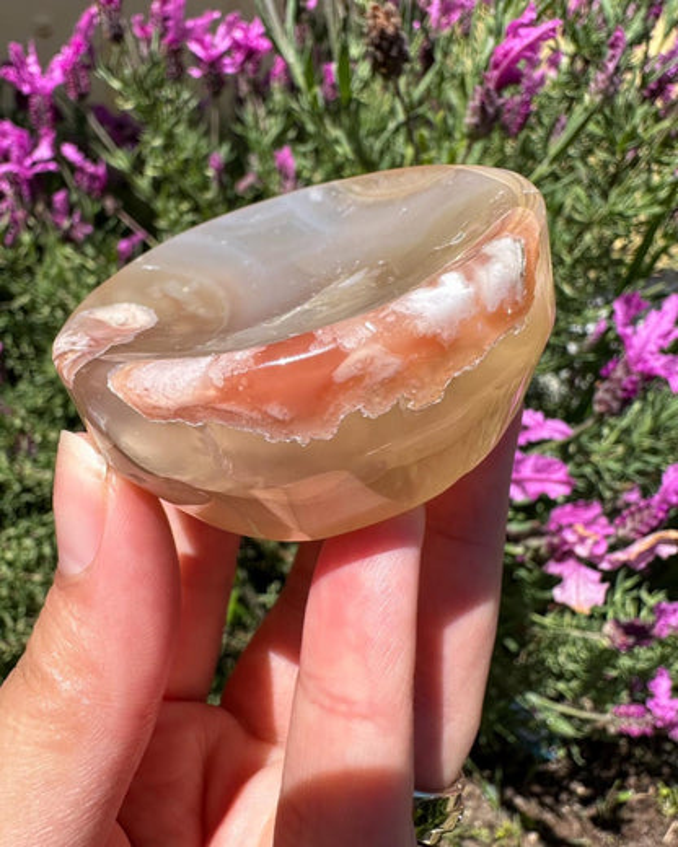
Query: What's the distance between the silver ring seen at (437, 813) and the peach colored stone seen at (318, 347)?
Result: roughly 9.8 centimeters
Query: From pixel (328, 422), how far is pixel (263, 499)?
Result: Roughly 1.6 centimeters.
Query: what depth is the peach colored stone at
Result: The depth is 17.0 centimeters.
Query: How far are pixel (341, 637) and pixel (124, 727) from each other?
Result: It's about 3.3 centimeters.
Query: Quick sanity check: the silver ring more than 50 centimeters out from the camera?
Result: No.
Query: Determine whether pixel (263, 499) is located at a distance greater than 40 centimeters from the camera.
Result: No.
